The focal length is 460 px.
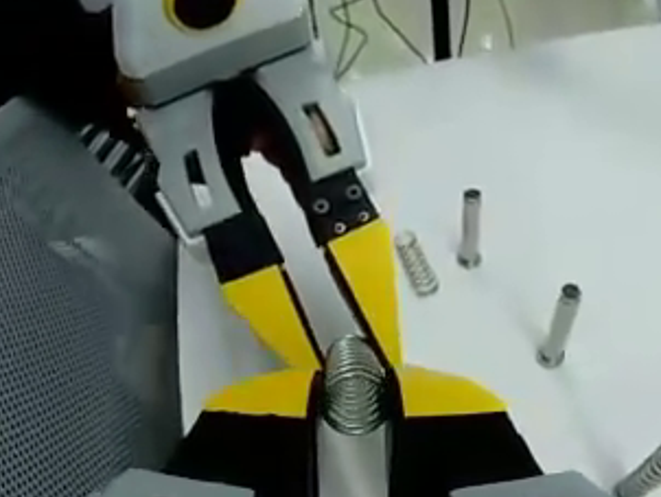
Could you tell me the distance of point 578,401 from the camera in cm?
22.0

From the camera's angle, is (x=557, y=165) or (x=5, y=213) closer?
(x=5, y=213)

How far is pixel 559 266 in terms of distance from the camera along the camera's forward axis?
294 millimetres

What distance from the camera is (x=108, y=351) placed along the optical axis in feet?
0.87

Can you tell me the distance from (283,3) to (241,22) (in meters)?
0.02

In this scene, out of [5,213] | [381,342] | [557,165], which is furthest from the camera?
[557,165]

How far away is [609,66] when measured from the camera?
20.22 inches

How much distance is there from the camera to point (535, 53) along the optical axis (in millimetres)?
572

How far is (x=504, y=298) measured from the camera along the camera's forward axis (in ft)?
0.93

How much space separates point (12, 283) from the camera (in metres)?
0.22

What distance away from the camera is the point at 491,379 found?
244 mm

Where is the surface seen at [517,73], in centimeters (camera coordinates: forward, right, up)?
(52.7, 24.1, 21.6)

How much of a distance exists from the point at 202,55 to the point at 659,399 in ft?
0.94

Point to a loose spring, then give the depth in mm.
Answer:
(419, 266), 308 mm

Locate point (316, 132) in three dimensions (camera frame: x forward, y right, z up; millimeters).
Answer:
(170, -5, 43)

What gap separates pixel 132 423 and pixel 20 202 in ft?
0.49

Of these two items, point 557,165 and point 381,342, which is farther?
point 557,165
